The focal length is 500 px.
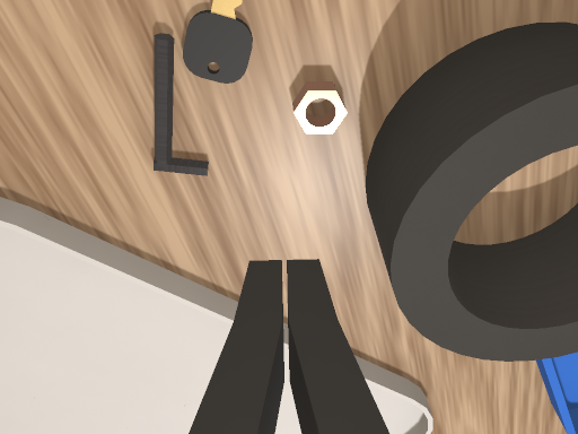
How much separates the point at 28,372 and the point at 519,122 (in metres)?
0.250

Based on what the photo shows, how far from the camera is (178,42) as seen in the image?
0.162 metres

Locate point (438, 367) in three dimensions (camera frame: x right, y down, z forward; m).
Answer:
(0.081, 0.082, 0.270)

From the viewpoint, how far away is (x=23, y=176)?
0.189 m

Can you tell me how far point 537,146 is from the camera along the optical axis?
136mm

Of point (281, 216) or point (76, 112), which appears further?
point (281, 216)

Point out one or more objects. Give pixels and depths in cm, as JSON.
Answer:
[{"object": "tray", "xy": [124, 340], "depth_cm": 24.1}, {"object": "hex key", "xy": [166, 112], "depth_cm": 17.0}, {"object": "nut", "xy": [322, 121], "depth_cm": 17.6}]

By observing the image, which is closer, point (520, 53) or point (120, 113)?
point (520, 53)

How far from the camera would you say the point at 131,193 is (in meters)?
0.196

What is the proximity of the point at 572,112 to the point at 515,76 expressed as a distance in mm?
19

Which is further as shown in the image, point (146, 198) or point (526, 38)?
point (146, 198)

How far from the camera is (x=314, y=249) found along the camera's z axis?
216mm

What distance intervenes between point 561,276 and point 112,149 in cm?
17.9

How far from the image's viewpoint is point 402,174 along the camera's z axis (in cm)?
15.6

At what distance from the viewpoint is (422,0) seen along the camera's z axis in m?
0.158

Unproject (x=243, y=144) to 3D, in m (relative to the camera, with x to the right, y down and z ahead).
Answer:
(-0.017, -0.027, 0.185)

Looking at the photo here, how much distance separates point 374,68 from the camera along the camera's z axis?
170 millimetres

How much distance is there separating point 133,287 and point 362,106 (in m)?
0.126
